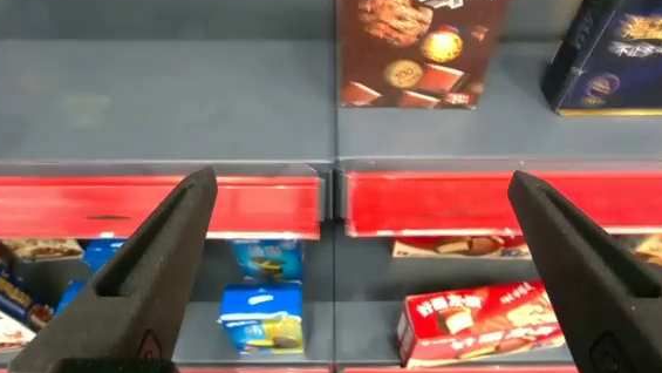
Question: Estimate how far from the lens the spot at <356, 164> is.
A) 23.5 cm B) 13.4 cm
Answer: A

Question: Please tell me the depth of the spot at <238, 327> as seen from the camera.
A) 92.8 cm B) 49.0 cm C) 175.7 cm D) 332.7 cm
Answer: B

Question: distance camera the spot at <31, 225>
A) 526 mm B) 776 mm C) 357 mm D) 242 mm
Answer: D

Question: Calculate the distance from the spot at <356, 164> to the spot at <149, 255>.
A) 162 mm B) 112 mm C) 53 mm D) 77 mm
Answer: A

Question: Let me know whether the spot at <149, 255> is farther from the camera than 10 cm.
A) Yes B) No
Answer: B

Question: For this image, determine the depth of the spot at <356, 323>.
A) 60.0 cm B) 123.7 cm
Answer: A

